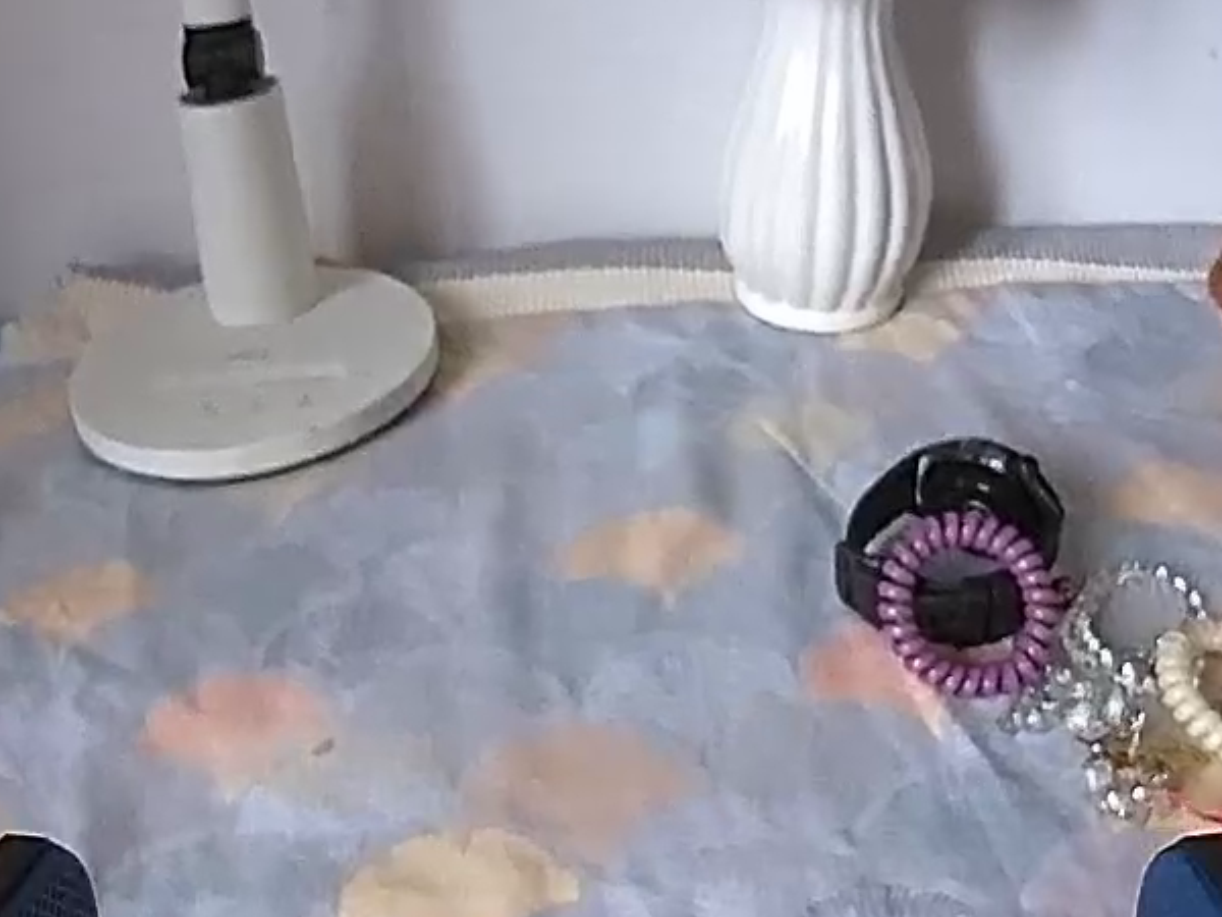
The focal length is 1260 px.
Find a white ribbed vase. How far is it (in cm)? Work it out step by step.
Pixel: (827, 174)
Edges: (728, 143), (928, 151)
Size in the image = √((928 − 728)² + (151 − 143)²) = 200 px
Actual size ≈ 8.3 cm
Depth = focal length × actual size / size in the image = 1260 × 8.3 / 200 = 52.3 cm
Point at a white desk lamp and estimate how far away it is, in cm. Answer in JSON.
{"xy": [284, 359], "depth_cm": 50.3}
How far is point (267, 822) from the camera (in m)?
0.316
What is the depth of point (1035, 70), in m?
0.575
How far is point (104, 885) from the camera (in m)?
0.294
